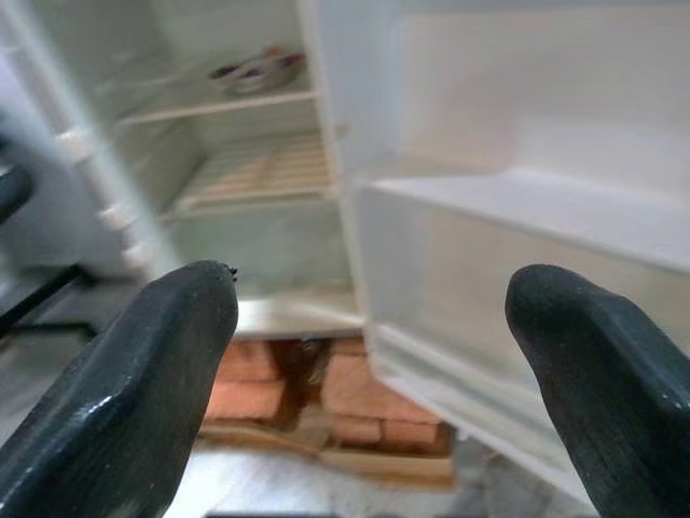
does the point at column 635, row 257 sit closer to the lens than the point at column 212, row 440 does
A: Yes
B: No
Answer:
A
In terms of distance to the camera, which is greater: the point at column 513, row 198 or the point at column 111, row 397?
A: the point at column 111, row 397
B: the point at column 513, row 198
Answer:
B
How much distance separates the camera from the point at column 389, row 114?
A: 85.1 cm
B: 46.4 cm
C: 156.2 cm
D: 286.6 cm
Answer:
B
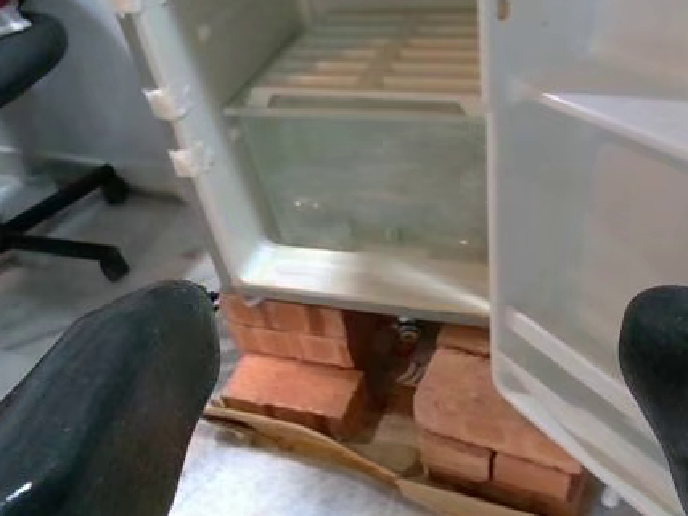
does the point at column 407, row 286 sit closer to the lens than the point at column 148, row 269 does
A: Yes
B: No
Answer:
A
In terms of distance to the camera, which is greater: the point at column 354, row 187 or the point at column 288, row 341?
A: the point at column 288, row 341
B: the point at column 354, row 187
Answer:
A
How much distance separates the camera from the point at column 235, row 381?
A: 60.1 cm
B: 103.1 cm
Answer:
B
